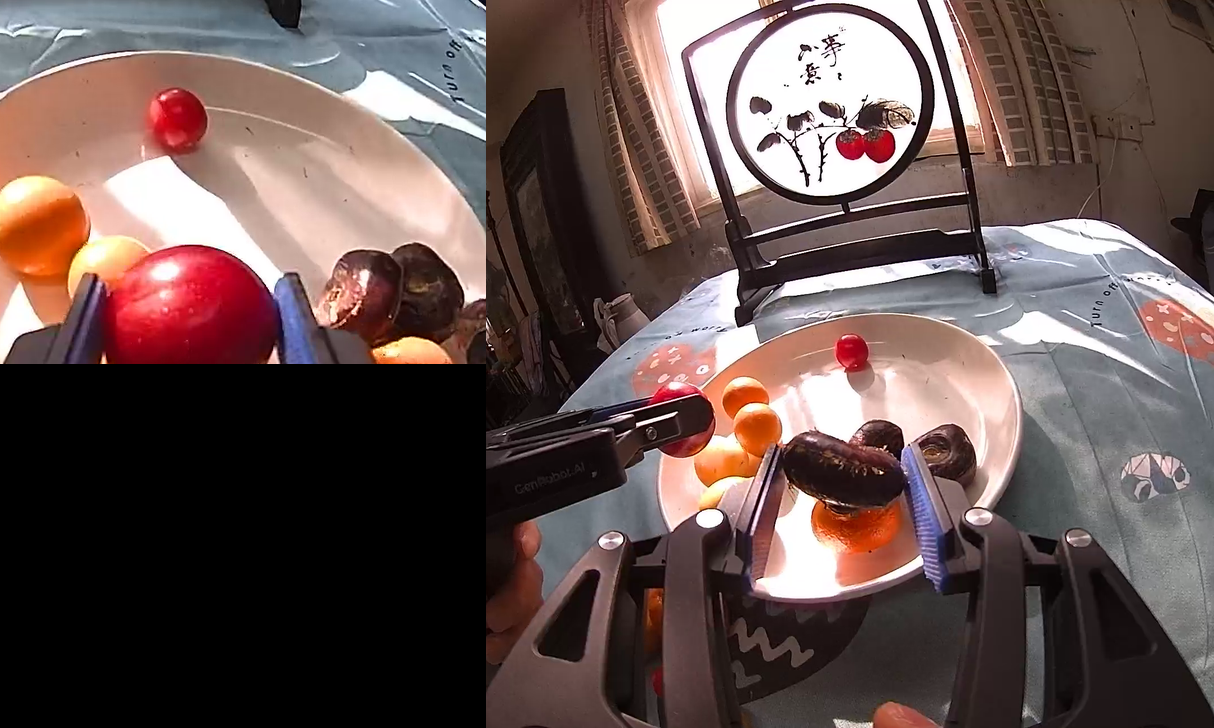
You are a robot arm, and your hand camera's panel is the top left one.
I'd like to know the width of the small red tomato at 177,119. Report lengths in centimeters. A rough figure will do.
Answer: about 3 centimeters
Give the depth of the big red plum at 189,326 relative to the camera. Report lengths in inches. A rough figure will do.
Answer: about 4 inches
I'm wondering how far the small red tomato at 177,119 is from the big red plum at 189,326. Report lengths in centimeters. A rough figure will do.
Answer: about 18 centimeters
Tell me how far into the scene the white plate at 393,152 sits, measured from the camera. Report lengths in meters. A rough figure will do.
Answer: about 0.29 meters
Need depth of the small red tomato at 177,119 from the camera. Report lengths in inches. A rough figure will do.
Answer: about 11 inches
